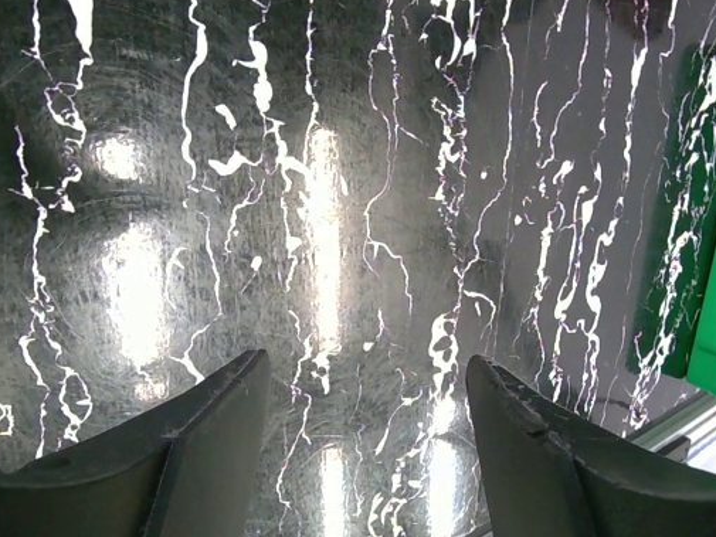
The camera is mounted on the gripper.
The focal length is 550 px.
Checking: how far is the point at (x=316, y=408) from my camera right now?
0.310 m
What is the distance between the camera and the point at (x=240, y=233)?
0.257 m
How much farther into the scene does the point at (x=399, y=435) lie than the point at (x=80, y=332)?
0.128 m
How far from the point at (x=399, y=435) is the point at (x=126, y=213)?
0.220 m
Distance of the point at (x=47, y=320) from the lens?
0.220 m
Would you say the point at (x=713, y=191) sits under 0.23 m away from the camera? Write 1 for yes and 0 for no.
0
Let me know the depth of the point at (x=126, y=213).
0.227 m
